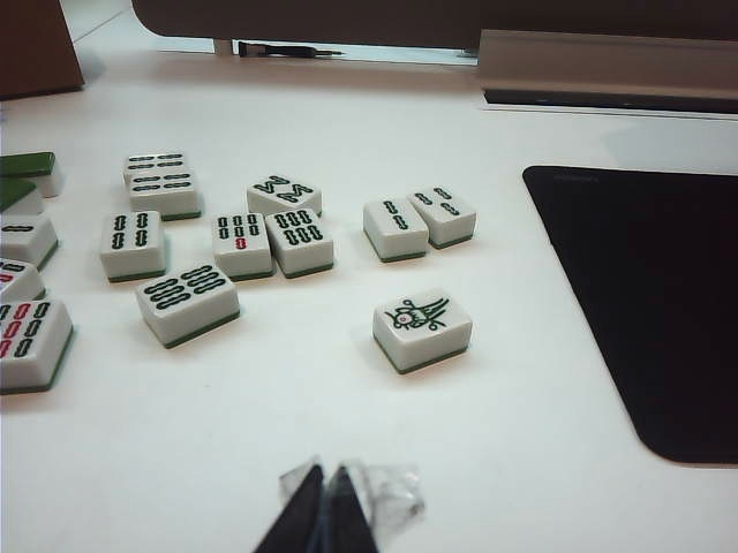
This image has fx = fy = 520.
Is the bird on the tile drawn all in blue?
No, it's mostly green with some red.
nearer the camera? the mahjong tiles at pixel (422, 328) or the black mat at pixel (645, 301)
the mahjong tiles
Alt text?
White and green mahjong tiles scattered on a white table beside a black mat, with a gripper at the bottom edge.
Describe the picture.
A gripper points at a white table where mahjong tiles with green backs lie in a loose spread, with a black mat on the right.
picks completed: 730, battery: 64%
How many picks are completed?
730 picks have been completed.
